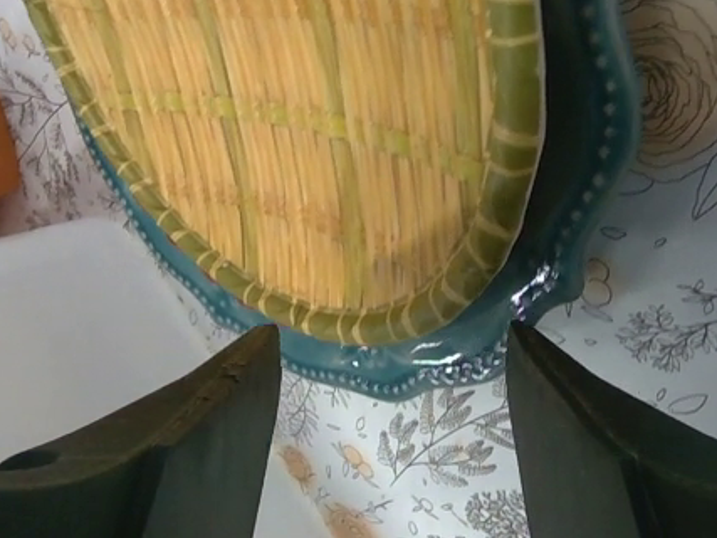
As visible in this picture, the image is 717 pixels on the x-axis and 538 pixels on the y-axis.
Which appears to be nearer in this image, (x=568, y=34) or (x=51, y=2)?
(x=568, y=34)

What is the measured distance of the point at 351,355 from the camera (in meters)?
0.202

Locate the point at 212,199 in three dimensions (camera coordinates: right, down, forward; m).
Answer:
(-0.045, -0.022, 0.206)

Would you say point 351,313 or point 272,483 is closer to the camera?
point 351,313

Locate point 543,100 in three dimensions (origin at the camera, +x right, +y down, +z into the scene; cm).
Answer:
(2.9, -2.7, 10.2)

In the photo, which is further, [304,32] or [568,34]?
[304,32]

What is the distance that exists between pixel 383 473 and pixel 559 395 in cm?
17.6

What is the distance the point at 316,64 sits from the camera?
15.1cm

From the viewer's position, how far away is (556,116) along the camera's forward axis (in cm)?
12.0

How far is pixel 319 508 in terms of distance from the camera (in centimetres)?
30.9

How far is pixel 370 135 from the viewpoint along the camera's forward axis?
0.481 ft

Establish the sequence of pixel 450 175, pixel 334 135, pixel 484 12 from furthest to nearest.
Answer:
pixel 334 135
pixel 450 175
pixel 484 12

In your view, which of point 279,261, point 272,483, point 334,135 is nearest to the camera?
point 334,135

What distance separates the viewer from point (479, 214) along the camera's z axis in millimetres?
121

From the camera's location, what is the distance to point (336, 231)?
0.563ft

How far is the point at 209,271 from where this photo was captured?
0.713 ft

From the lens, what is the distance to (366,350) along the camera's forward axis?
0.198m

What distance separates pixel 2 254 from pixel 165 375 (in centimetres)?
8.0

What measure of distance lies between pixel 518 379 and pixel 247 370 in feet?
0.177

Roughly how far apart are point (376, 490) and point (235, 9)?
0.192 meters

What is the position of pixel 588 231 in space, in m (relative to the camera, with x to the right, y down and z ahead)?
(0.047, -0.008, 0.132)

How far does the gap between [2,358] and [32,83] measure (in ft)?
0.449

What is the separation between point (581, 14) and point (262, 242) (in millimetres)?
115
